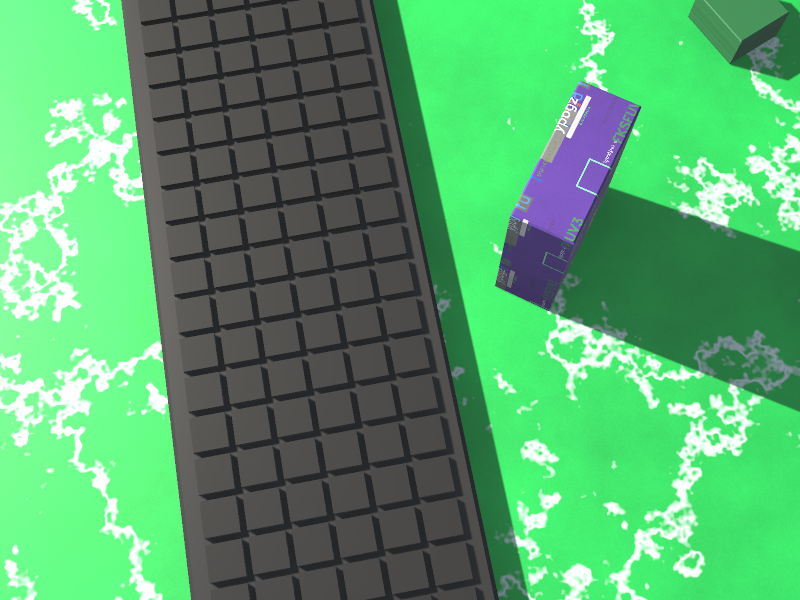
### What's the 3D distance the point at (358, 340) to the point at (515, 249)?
It's about 85 mm.

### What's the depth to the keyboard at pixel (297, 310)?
487 mm or so.

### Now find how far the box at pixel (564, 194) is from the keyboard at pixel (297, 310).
Estimated: 139 mm.

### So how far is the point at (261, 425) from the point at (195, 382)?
I'd say 37 mm.

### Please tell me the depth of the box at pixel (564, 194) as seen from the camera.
It's 426 mm away.

